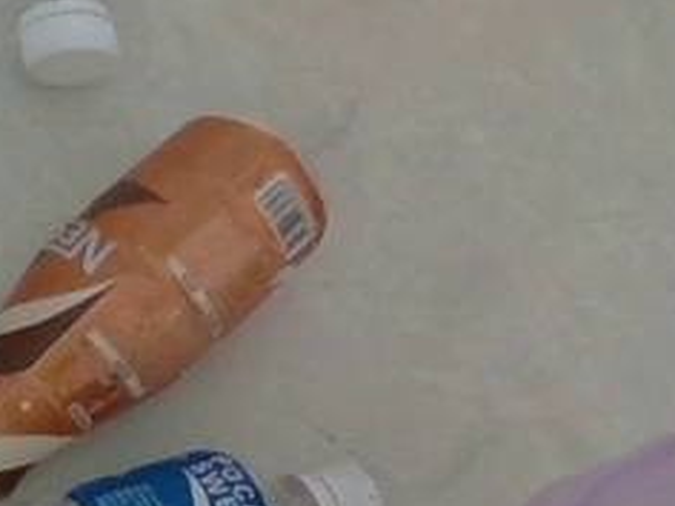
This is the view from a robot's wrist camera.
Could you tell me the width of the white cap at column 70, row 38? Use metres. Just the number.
0.032

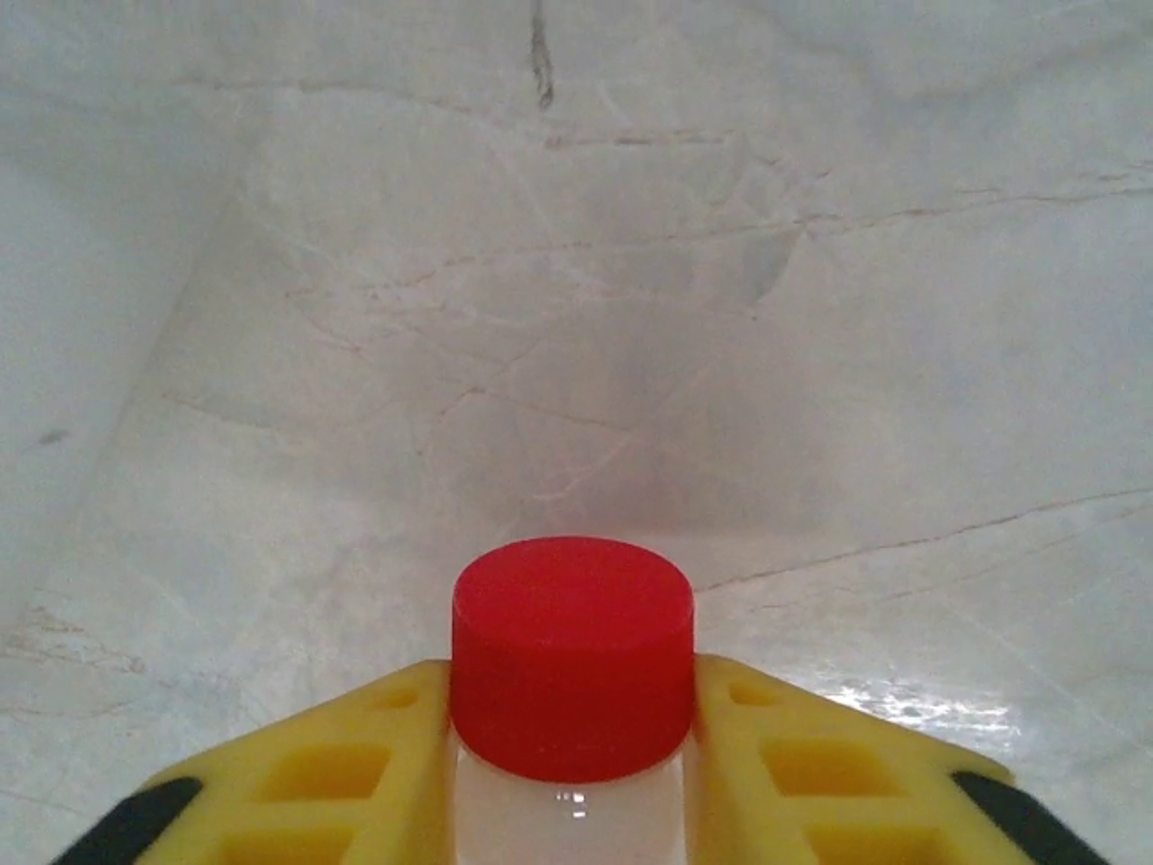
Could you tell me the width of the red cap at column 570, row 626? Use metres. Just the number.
0.028

